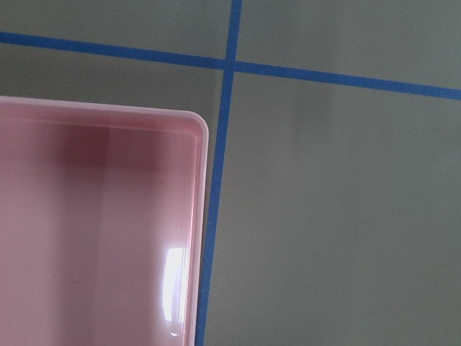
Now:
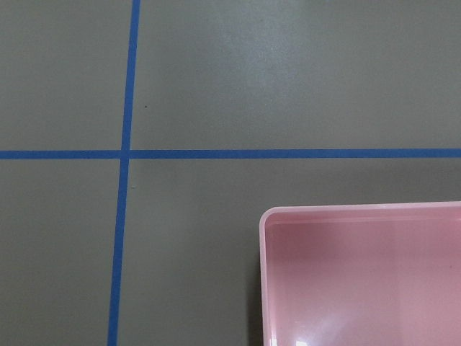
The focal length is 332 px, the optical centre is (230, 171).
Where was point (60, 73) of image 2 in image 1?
out of view
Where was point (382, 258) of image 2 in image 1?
[93, 166]
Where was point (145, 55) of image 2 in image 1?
out of view
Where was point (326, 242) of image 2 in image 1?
[34, 143]
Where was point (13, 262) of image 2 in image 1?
out of view
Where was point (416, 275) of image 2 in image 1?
[126, 187]
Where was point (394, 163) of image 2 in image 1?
[127, 64]
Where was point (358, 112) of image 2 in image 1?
out of view
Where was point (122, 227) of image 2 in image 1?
out of view
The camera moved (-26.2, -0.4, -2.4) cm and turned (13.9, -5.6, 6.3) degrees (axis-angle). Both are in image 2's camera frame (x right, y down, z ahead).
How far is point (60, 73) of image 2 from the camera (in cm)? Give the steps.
Same point in image 1: out of view, so can't triangulate
Estimated depth ≈ 41.3 cm
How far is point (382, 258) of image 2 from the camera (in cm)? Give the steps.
Same point in image 1: (93, 166)
Lens distortion: small
With the camera's turn undone = (93, 166) rotated by (-13.9, 5.6, -6.3) degrees = (131, 260)
Disparity in x = 131 - 382 = -251 px
Pixels from centre = 131 - 230 = -99 px
Depth = (focal length × move right - pixels from centre × move ahead) / disparity = (332 × (-26.2) - (-99) × (-2.4)) / (-251) = (-8698.4 - 237.6) / (-251) = -8936 / (-251) = 35.6 cm
